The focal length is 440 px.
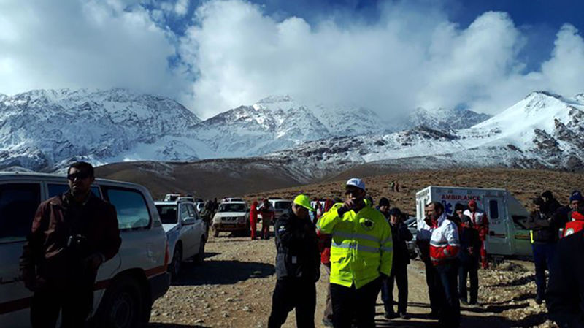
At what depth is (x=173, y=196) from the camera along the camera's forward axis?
2614 cm

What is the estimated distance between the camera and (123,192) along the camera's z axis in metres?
5.69

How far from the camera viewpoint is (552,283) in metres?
2.29

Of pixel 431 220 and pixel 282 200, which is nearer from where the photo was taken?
pixel 431 220

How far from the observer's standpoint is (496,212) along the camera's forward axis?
44.9 feet

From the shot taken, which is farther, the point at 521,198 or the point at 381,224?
the point at 521,198

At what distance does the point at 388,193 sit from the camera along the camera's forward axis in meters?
49.2

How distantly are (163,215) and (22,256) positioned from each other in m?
7.32

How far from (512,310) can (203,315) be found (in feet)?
16.8

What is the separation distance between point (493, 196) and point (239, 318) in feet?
33.4

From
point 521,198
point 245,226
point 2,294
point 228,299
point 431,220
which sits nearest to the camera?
point 2,294

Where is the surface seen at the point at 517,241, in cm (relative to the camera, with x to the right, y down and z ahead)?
(702, 240, 1354)

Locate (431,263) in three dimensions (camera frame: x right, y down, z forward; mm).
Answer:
(2020, 1435, 6301)

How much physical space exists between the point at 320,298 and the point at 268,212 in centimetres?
1105

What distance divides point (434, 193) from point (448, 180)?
49956 mm

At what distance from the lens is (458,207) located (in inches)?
371

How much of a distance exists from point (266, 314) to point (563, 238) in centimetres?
548

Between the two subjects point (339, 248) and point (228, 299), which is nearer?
point (339, 248)

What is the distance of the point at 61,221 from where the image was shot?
11.3 feet

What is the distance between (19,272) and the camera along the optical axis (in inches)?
149

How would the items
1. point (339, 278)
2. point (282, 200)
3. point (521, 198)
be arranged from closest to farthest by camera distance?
point (339, 278) → point (282, 200) → point (521, 198)

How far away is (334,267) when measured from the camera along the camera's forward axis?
4.50 meters

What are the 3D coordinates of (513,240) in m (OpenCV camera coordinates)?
(6.85, 2.37, 13.48)
